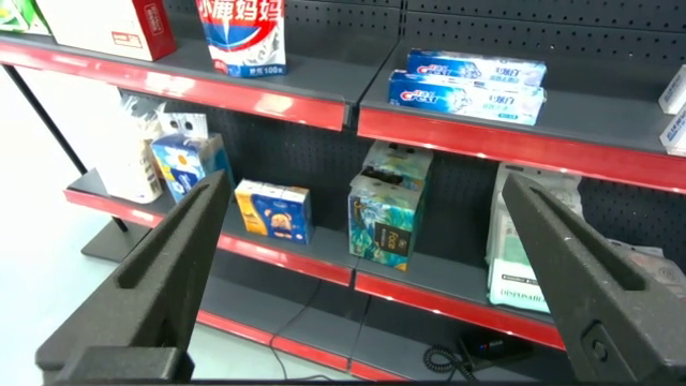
**Looking at the picture, what's the actual width of the blue-and-white boxes at 465,97 in mm?**
46

**How long is the blue-and-white boxes at 465,97 in reality in mm?**
196

**Can you tell me which is farther away, the teal box at 383,214 or the blue-and-white boxes at 465,97?**
teal box

**What's the length of the vector from the blue-and-white boxes at 465,97 to the teal box at 383,214 in mm?**
276

